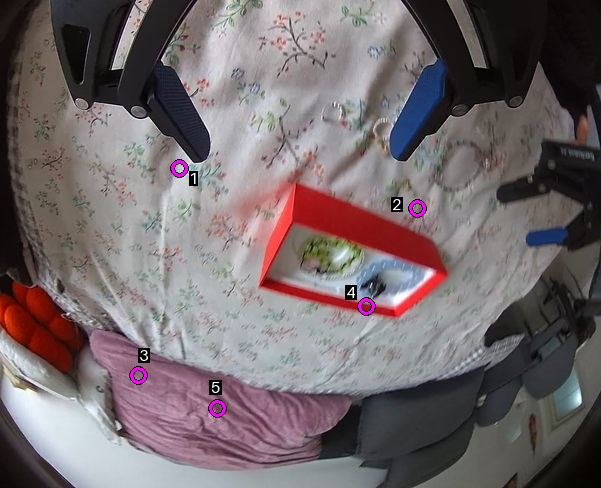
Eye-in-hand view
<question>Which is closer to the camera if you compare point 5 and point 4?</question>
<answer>point 4</answer>
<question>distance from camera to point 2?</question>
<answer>22.3 cm</answer>
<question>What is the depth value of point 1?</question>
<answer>20.2 cm</answer>
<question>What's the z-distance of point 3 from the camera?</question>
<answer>42.1 cm</answer>
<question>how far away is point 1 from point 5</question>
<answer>62.5 cm</answer>
